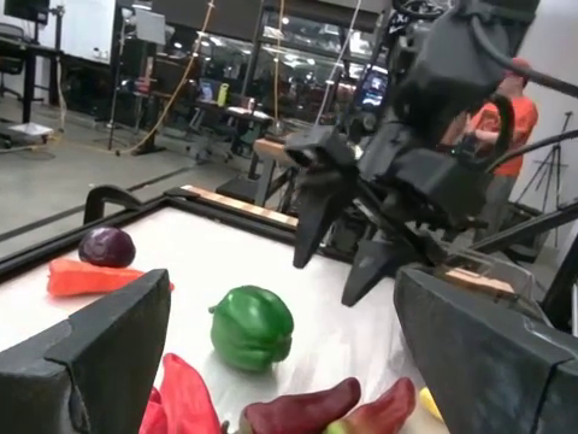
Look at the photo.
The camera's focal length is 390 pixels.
With only rightward moves allowed in the camera's view, which of the pepper at 252,326 or the carrot should be moved to close the gap between them?
A: the carrot
B: the pepper
=> A
Suppose someone mistakenly exchanged the positions of the pepper at 252,326 and the carrot. Would the pepper at 252,326 end up on the right or left of the carrot from this camera's view?
A: left
B: right
=> A
